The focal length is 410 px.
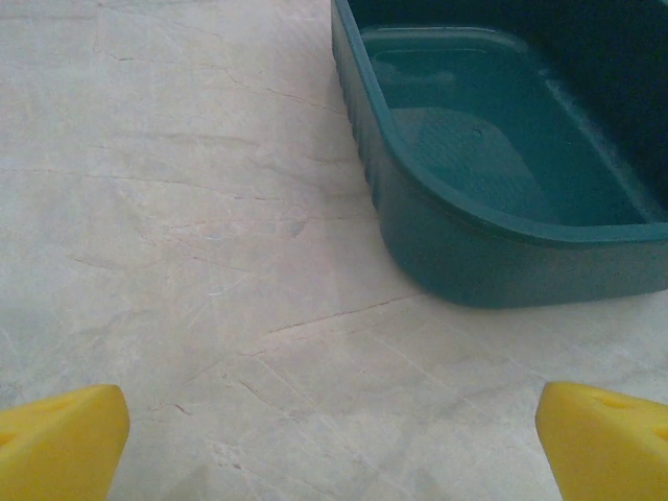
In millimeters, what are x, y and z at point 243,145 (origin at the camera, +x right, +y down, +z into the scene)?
(-45, -57, 218)

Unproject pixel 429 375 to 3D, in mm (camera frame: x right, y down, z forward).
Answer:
(37, 45, 151)

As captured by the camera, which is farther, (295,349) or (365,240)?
(365,240)

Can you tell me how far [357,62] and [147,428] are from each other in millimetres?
150

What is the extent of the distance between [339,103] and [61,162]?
15.3 cm

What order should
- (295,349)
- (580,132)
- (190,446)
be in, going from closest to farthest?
(190,446) < (295,349) < (580,132)

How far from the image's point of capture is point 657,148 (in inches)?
8.16

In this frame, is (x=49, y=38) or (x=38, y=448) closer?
(x=38, y=448)

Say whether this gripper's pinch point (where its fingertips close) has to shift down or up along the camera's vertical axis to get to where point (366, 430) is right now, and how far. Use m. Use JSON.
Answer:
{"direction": "down", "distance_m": 0.025}

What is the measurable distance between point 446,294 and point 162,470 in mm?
117

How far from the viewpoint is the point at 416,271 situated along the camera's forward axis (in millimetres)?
160

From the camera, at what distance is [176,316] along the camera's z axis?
159mm

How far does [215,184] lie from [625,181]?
0.701ft

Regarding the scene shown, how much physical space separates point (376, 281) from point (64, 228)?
0.140 m

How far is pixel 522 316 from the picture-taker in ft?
0.546

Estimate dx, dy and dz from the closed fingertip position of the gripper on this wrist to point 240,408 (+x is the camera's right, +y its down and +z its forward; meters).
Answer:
(-0.031, 0.019, 0.047)

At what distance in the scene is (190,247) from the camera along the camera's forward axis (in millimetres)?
178

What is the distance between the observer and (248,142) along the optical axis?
0.220 meters

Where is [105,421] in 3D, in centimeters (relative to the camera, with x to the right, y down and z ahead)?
(-4.7, 3.6, 8.5)

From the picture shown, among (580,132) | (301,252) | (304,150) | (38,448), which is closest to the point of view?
(38,448)

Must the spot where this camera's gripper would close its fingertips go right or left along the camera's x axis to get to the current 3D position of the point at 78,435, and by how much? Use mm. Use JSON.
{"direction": "left", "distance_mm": 48}

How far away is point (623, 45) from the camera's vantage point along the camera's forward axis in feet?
0.751

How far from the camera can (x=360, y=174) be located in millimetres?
209

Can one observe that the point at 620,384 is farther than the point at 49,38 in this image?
No

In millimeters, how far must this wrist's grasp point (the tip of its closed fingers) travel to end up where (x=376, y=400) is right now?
57

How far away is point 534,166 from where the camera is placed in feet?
0.722

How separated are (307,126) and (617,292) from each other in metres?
0.168
